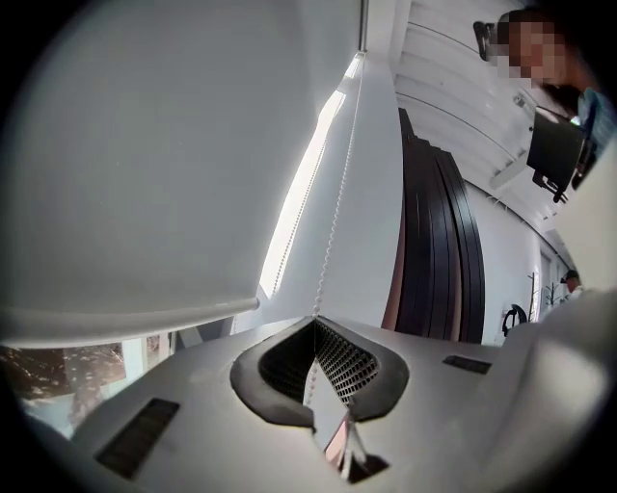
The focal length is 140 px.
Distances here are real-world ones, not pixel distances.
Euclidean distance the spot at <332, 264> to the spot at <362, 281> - 55 millimeters.
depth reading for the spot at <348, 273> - 225 millimeters.
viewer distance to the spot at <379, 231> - 236 millimeters.
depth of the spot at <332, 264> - 231 millimeters.
